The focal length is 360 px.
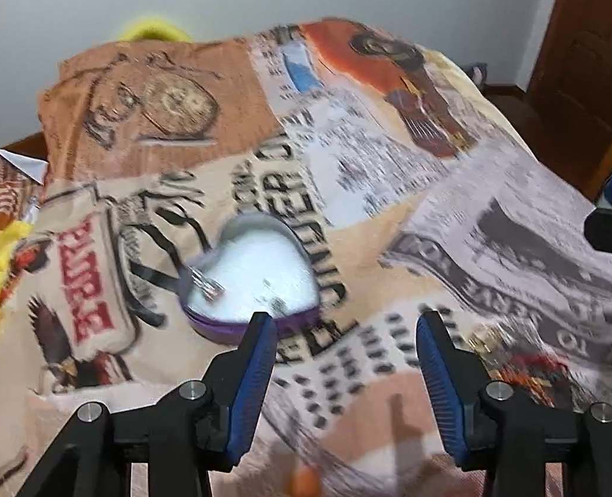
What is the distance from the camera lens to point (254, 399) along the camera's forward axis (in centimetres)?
9.0

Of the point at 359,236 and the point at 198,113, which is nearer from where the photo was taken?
the point at 359,236

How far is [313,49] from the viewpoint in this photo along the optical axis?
66.8cm

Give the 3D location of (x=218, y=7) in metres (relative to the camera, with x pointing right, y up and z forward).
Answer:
(-0.350, 0.875, 1.099)

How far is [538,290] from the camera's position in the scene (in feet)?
0.767

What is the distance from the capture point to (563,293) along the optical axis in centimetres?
23.2

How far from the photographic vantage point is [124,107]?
1.484 ft

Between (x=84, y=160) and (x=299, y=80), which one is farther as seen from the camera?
(x=299, y=80)

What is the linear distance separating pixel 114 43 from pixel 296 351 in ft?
2.124

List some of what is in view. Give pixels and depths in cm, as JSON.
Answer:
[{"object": "newspaper-print bedspread", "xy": [465, 216], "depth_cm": 28.6}, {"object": "stone", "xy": [208, 287], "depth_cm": 24.8}]

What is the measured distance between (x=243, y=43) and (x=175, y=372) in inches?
28.32

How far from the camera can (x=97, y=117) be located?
43.1 centimetres

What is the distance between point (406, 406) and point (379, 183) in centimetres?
22.2

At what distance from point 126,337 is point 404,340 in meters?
0.193

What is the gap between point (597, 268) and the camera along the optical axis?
26.2cm

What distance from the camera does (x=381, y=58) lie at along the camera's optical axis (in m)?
0.618

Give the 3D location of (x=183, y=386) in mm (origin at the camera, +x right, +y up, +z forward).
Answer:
(-31, -34, 81)
